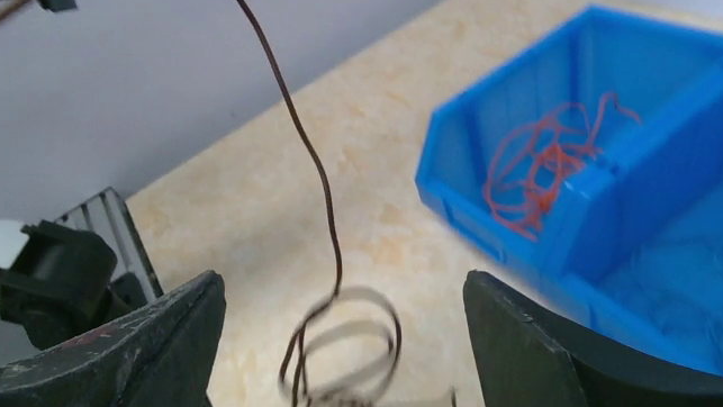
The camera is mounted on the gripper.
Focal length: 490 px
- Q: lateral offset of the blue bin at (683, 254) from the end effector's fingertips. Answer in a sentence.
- That's 26.1 centimetres to the right.
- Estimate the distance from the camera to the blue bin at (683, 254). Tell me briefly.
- Maybe 38.3 centimetres.
